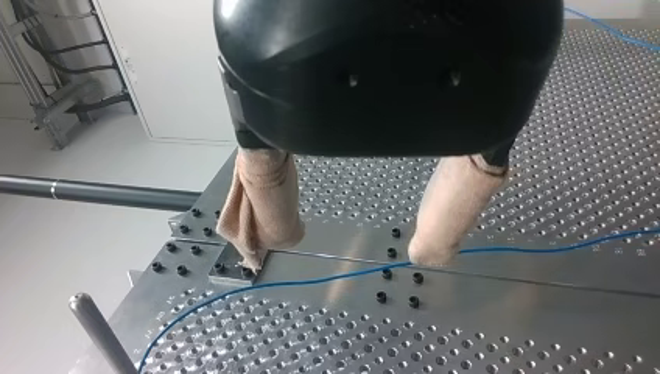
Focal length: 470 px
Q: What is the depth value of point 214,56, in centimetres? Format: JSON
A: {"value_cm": 171.2}
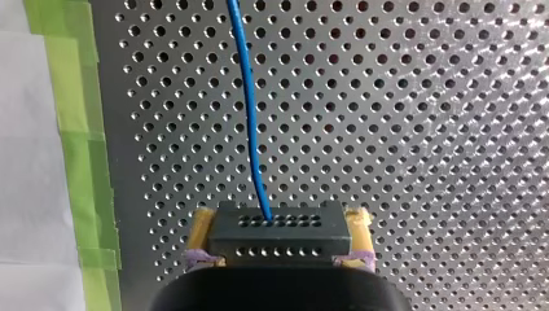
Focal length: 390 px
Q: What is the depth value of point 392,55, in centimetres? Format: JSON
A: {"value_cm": 32.2}
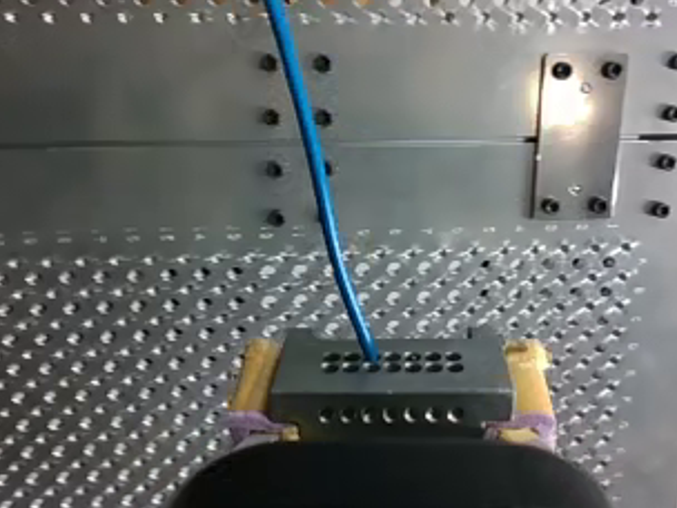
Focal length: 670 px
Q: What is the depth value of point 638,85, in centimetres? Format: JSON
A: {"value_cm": 39.6}
